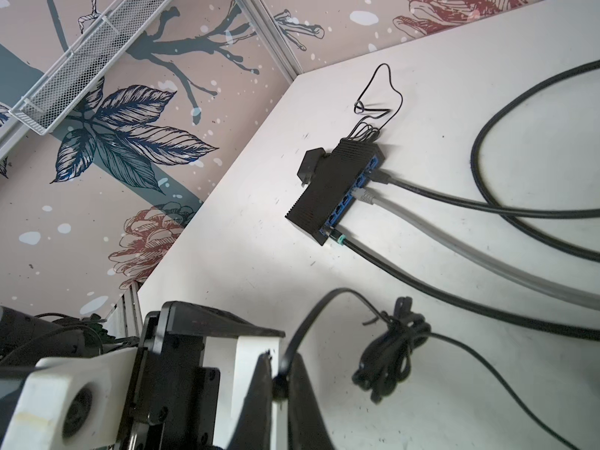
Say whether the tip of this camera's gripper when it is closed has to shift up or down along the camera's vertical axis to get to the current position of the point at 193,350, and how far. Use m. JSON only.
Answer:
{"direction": "down", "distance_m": 0.044}

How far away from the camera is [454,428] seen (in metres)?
0.184

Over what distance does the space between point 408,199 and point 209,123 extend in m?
0.577

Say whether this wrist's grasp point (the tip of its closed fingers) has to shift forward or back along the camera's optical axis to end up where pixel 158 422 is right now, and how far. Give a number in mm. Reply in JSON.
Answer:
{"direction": "forward", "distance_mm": 61}

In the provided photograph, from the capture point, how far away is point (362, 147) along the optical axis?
0.345m

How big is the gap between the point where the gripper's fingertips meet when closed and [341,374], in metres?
0.175

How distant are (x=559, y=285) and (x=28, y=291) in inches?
34.31

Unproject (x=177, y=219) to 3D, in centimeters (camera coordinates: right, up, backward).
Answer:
(-34.5, 1.5, -68.4)

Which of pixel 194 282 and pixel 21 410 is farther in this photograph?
pixel 194 282

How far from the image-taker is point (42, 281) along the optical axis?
537 mm

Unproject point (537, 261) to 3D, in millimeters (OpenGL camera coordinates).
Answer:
(179, -26, -207)

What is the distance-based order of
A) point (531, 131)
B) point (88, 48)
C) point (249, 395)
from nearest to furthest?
1. point (249, 395)
2. point (531, 131)
3. point (88, 48)

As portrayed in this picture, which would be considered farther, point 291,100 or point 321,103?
point 291,100

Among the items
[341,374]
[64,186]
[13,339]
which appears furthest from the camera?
[64,186]

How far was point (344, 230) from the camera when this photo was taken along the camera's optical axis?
1.081 ft

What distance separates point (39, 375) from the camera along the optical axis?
0.325 feet

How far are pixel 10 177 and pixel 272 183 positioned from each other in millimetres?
535

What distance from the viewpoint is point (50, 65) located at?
1.516ft

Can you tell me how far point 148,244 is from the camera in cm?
65.6

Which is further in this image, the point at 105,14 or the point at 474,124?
the point at 105,14

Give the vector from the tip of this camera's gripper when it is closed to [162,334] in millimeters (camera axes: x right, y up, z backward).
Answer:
(-88, -23, -77)

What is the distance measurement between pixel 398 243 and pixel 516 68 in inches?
9.42

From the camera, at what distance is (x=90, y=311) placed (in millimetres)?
610

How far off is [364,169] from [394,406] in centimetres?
23.7

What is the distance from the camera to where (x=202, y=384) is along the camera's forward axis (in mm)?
197

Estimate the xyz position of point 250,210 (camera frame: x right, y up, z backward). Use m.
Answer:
(-0.099, 0.028, -0.493)

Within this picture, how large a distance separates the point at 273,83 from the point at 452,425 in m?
0.804
